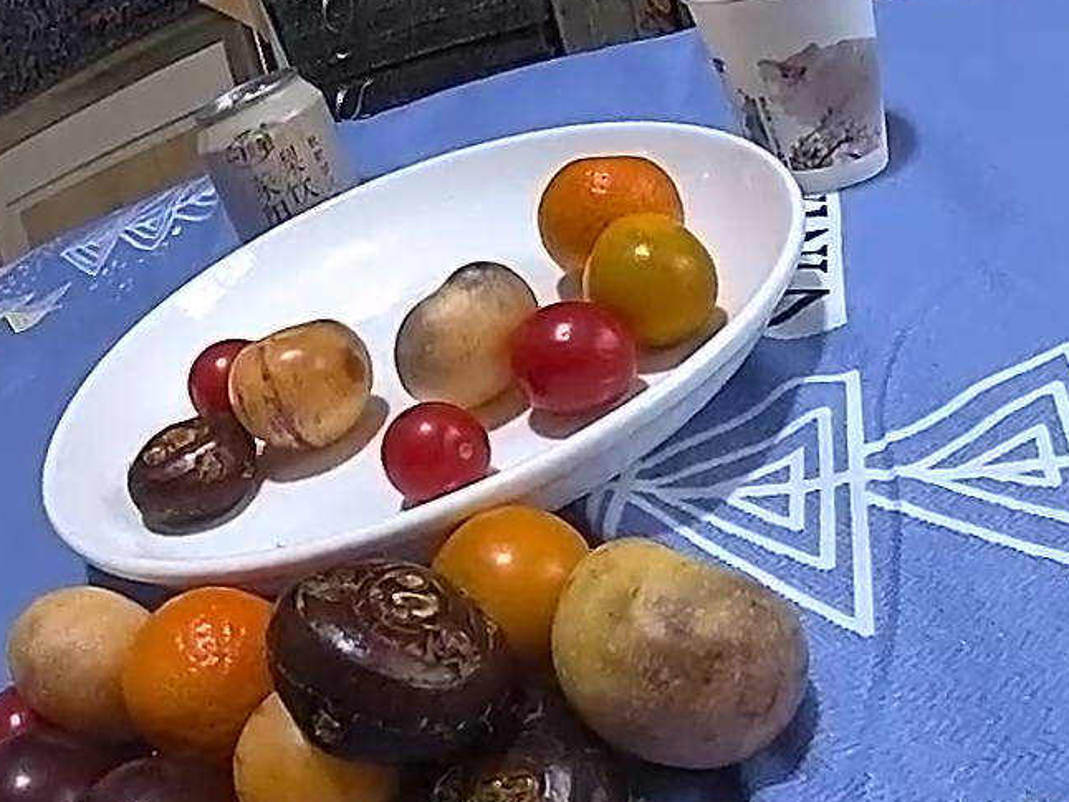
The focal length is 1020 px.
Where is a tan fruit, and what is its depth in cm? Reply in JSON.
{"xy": [675, 660], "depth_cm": 16.0}
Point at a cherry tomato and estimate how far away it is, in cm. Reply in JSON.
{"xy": [437, 450], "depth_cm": 24.7}
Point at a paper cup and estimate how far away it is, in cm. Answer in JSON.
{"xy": [786, 25], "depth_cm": 31.2}
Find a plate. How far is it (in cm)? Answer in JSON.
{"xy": [373, 248], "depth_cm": 40.2}
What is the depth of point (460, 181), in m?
0.40
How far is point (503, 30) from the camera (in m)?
1.29
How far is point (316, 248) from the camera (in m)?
0.40
